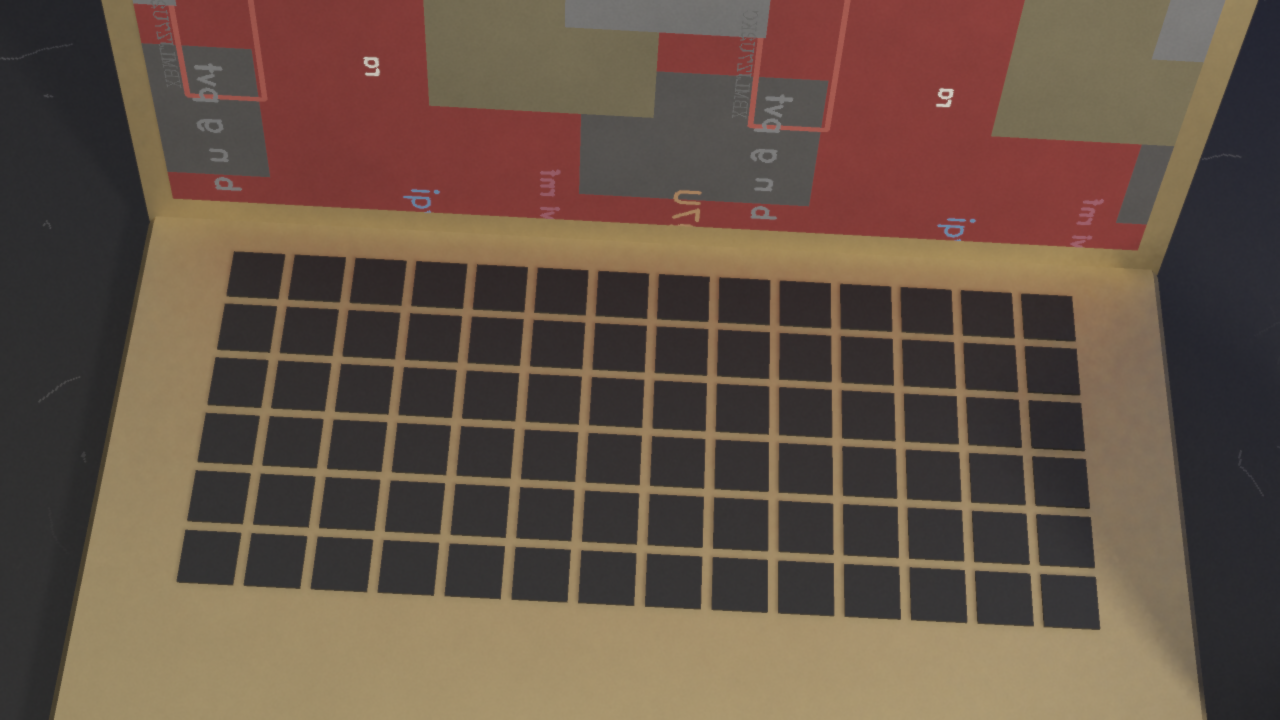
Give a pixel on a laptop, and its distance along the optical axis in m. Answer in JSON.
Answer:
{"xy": [649, 362], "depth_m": 0.572}

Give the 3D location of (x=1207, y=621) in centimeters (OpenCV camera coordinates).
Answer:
(16.7, 7.7, 54.9)

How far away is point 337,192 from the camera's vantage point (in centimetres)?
58.0

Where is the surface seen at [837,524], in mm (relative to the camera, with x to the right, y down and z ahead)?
(58, 48, 547)

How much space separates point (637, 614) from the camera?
53.1cm

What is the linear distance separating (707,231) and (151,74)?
0.174 m

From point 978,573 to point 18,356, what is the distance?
11.77 inches

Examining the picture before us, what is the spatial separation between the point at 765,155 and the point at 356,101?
0.123 meters

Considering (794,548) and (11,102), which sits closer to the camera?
(794,548)

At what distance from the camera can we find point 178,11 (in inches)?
20.79

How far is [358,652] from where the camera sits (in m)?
0.523

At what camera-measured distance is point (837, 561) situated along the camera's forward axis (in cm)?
54.2

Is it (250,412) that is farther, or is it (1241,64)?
(1241,64)

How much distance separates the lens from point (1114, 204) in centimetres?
57.3

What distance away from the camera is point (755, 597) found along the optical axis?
53.4 centimetres

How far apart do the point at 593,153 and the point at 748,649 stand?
0.508ft

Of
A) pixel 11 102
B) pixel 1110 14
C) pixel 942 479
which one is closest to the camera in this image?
pixel 1110 14

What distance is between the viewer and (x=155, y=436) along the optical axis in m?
0.553
